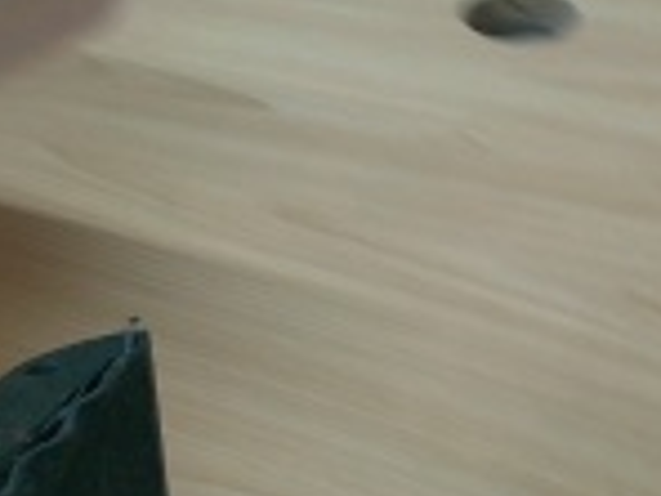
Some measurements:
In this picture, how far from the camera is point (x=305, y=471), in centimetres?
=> 24.3 centimetres
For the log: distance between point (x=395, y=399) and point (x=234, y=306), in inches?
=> 2.4 inches
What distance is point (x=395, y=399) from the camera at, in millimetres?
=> 258 millimetres
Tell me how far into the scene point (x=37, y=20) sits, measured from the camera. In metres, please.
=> 0.226 metres
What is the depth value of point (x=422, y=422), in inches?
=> 9.9 inches
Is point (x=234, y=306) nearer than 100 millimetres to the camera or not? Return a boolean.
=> false
